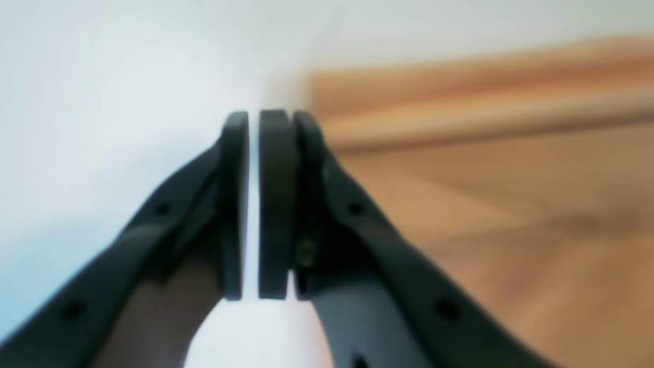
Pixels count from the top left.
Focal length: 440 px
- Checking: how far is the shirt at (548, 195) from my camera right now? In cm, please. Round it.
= 21
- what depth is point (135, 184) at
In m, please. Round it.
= 0.17
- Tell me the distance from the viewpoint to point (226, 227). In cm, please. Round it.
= 9
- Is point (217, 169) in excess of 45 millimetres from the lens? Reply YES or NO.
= YES
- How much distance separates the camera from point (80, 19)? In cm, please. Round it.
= 18
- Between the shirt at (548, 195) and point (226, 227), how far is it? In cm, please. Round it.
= 16
